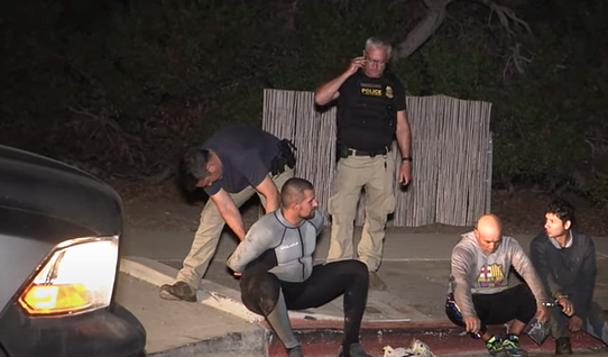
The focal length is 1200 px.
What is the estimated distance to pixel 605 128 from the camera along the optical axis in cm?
1409

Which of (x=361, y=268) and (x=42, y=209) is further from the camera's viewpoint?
(x=361, y=268)

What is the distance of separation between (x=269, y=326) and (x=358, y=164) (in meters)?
1.77

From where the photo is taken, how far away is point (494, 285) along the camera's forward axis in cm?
819

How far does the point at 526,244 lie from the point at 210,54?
4193 millimetres

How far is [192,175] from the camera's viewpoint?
312 inches

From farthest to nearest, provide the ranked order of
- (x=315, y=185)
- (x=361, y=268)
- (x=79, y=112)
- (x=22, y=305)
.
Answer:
1. (x=79, y=112)
2. (x=315, y=185)
3. (x=361, y=268)
4. (x=22, y=305)

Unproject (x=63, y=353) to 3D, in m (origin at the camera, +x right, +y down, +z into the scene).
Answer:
(-0.83, 0.60, 4.14)

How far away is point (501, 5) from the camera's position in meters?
15.1

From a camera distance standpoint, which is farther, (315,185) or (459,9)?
(459,9)

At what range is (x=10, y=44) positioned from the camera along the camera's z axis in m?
14.5

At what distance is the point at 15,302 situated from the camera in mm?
4044

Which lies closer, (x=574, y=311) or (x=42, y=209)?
(x=42, y=209)

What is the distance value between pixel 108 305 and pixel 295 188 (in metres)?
3.27

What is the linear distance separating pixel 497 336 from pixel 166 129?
687 cm

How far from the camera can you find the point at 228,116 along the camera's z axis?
1345cm

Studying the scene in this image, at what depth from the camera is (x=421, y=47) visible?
49.4 ft

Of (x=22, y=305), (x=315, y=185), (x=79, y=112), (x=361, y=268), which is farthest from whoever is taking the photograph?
(x=79, y=112)

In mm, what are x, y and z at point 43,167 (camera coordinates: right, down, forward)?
(-993, -41, 4600)

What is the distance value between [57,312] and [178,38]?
31.1 feet

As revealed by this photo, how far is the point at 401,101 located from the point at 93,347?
5.19 meters

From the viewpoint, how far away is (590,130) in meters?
14.2

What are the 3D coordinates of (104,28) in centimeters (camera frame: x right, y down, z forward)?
(-244, -183, 1477)
